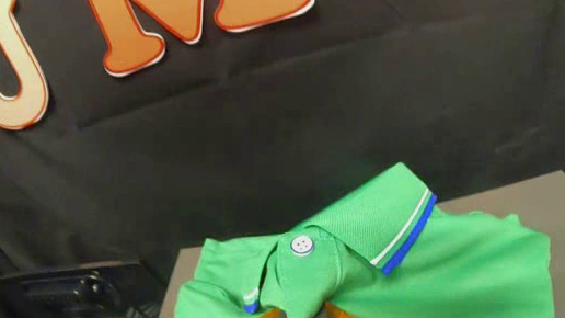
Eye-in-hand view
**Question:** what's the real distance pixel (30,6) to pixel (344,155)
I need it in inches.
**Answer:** Roughly 28.2 in.

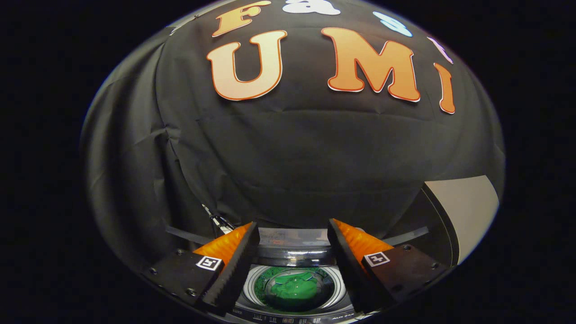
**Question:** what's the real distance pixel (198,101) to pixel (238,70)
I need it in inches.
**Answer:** Roughly 9.0 in.

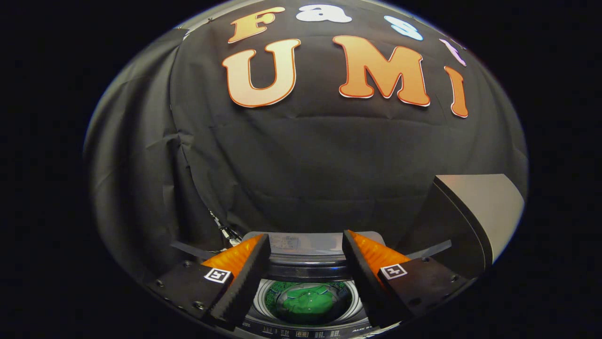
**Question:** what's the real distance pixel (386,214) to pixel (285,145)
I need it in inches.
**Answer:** Roughly 23.0 in.

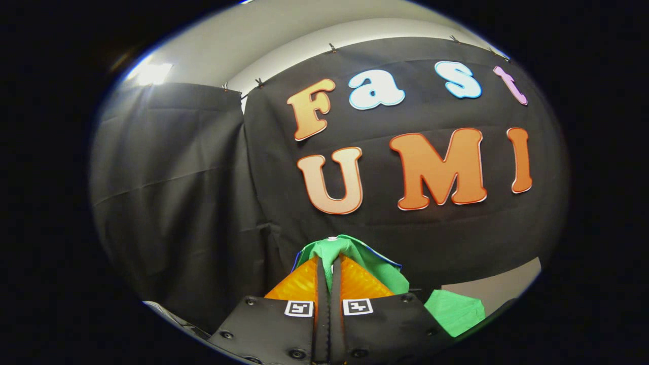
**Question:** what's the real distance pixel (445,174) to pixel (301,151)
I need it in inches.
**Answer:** Roughly 25.8 in.

